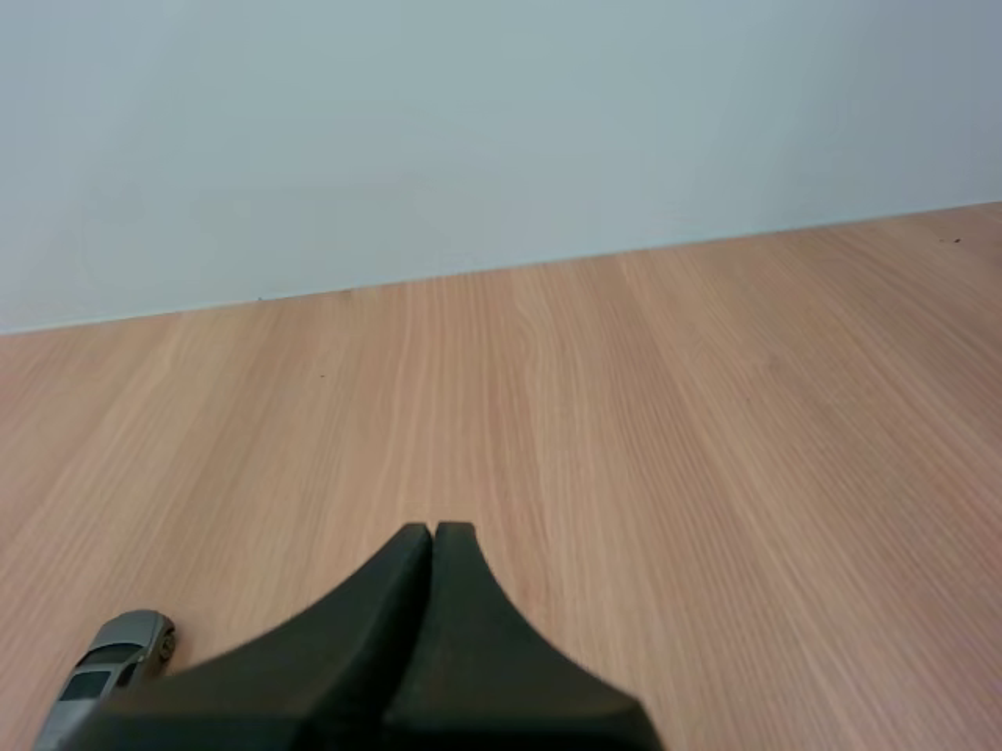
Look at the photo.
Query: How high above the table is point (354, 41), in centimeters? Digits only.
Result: 17.2
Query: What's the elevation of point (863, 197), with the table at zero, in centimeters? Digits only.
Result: 1.9
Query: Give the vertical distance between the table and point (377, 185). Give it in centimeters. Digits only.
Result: 7.9
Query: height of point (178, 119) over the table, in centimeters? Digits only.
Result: 14.2
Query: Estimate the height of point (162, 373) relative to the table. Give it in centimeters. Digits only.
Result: 0.0
